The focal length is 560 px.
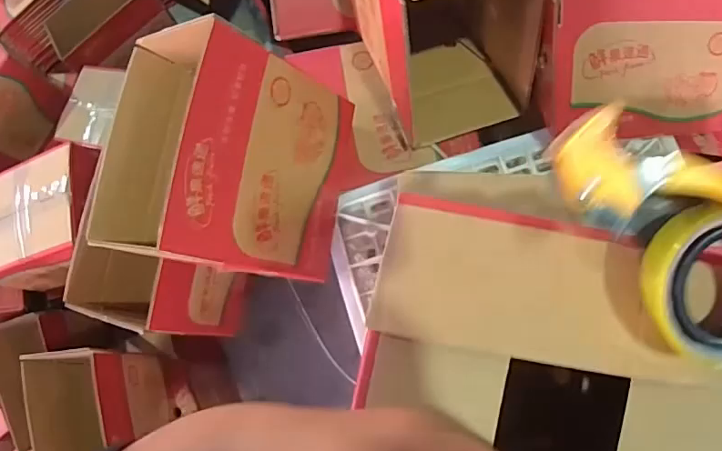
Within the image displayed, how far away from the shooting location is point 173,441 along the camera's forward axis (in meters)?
0.24

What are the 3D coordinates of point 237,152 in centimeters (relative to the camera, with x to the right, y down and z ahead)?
(-14.0, -8.2, 61.8)

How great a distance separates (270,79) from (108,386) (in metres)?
0.56

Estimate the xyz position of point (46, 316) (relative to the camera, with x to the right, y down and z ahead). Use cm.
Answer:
(-63.6, 17.5, 98.4)

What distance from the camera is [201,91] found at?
1.868 feet

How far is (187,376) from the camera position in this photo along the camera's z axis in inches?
43.18

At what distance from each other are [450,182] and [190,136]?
287 millimetres

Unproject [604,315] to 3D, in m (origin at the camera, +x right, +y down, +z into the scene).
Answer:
(0.147, 0.055, 0.313)

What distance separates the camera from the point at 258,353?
130.7cm

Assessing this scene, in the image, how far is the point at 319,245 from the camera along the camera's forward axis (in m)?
0.76

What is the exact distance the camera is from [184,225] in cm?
56.4

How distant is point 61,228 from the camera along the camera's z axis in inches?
31.70

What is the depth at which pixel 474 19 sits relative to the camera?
0.86 meters

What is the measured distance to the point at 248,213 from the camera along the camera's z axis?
642mm
